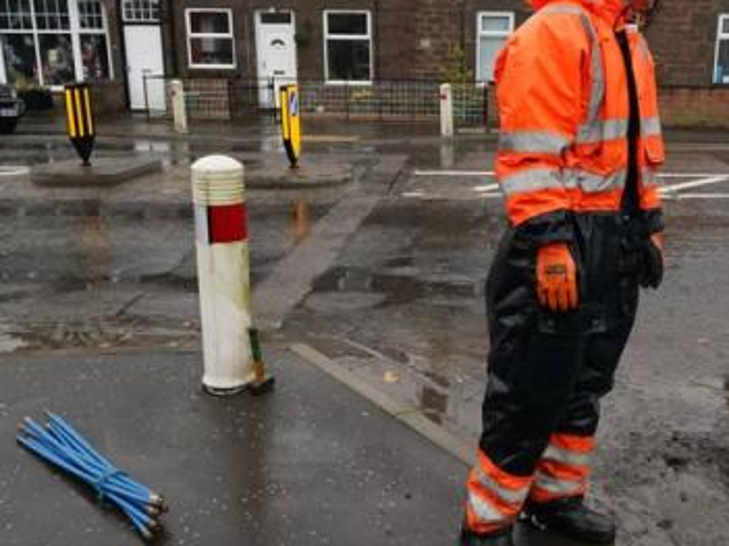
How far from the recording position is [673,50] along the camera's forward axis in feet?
69.2

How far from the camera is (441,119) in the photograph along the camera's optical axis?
1775 centimetres

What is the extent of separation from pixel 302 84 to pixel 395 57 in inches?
107

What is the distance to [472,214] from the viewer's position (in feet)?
31.0

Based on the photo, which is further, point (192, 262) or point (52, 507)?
point (192, 262)

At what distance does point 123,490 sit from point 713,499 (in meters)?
2.28

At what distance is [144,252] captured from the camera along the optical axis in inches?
317

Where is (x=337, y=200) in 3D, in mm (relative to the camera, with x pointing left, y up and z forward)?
(252, 916, 10480)

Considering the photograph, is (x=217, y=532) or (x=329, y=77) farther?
(x=329, y=77)

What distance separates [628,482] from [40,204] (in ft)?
28.6

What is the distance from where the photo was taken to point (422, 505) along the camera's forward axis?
3.15 metres

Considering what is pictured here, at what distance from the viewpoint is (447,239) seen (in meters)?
8.25

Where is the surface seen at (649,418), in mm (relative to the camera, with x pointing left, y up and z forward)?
(-1438, -722, 4016)

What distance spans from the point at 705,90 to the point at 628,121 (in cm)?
1737

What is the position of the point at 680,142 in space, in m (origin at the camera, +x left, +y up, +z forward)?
(-6.54, 2.69, 16.27)

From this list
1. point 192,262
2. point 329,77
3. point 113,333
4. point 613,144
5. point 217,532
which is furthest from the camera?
point 329,77

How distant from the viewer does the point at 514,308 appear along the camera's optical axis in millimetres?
2630

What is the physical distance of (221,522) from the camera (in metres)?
3.11

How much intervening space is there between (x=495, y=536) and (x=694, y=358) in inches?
102

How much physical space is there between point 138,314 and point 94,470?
2813mm

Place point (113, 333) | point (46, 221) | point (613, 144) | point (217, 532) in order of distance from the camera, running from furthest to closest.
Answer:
point (46, 221) > point (113, 333) > point (217, 532) > point (613, 144)

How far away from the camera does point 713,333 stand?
5.26 m

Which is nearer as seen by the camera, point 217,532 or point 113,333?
point 217,532
